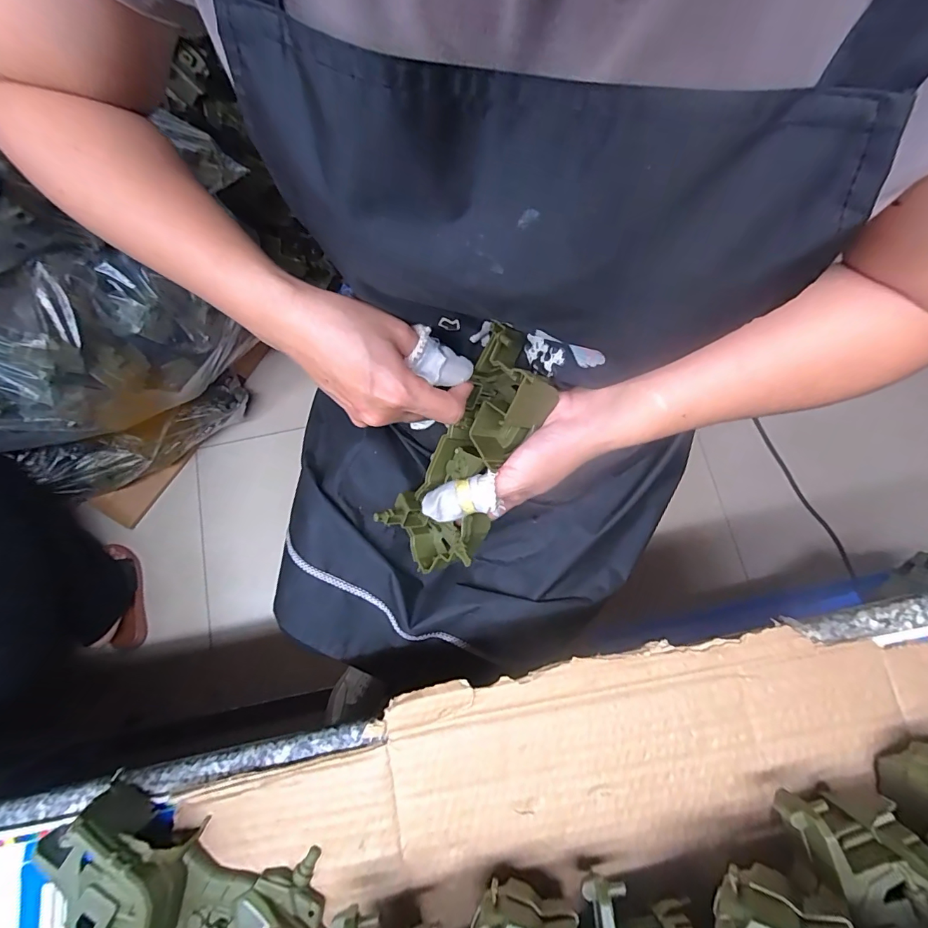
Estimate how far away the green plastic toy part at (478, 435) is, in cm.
31.1
